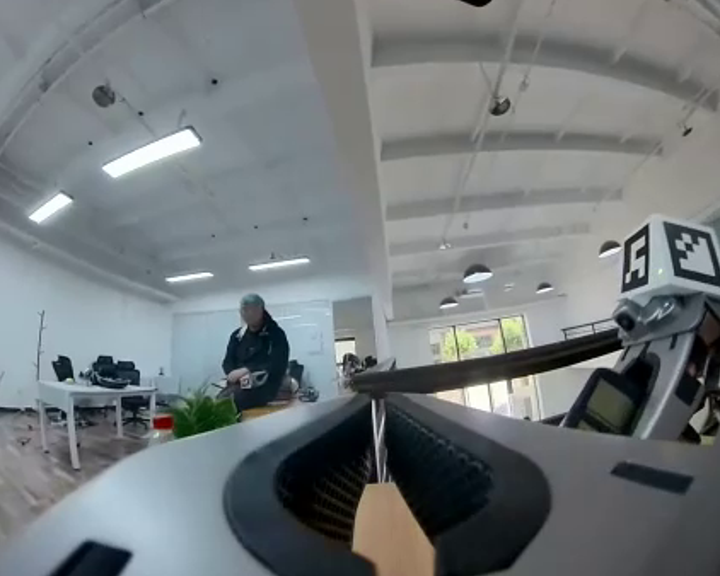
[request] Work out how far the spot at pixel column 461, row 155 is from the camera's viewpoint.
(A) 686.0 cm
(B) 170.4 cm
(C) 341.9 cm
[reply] C
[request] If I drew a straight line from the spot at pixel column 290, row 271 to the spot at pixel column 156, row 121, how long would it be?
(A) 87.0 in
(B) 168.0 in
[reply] B
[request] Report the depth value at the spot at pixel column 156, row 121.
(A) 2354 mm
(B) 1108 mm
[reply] A
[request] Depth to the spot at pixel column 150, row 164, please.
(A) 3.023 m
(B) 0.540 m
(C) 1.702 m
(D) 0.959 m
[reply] A
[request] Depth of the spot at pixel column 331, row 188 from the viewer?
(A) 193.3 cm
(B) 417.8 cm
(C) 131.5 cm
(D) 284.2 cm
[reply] B
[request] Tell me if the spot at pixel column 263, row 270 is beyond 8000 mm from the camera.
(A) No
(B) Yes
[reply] A
